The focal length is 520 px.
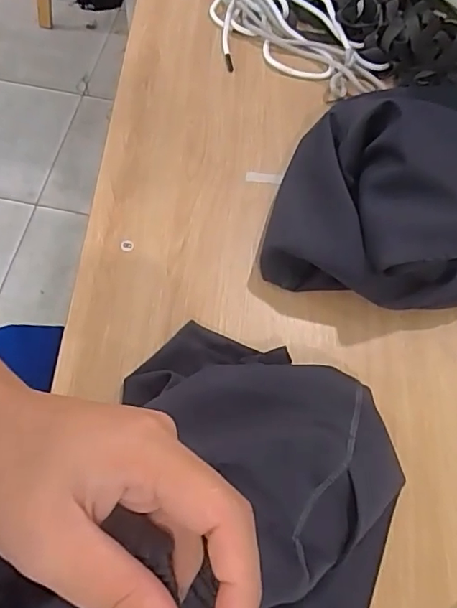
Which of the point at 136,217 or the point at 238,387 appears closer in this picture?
the point at 238,387

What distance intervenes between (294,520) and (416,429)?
0.145 metres

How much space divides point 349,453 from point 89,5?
3.997 feet

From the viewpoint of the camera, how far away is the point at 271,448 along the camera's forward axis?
0.346 metres

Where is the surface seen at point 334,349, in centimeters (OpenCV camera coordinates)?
(8.8, 3.4, 44.5)

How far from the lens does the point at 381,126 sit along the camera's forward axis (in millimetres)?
427

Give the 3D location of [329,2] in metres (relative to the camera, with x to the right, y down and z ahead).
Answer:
(0.116, -0.352, 0.571)

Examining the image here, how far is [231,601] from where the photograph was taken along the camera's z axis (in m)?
0.179

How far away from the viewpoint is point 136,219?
0.477 metres

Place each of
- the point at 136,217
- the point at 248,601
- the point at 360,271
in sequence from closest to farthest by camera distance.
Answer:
1. the point at 248,601
2. the point at 360,271
3. the point at 136,217

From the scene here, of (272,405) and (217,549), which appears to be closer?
(217,549)

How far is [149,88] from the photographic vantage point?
54.0cm

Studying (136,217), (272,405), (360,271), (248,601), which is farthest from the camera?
(136,217)

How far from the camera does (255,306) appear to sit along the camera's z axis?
0.455 meters

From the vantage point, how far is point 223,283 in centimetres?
45.8

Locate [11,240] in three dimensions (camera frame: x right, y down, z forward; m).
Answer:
(-0.550, -0.171, 1.298)

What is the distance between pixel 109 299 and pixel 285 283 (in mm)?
152

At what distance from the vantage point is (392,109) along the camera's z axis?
41.8cm

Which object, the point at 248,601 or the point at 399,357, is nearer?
the point at 248,601

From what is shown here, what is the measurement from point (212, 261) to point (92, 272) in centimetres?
10.5

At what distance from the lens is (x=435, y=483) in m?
0.411

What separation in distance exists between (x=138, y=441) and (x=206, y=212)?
32.6cm

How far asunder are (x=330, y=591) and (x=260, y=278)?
0.234 meters
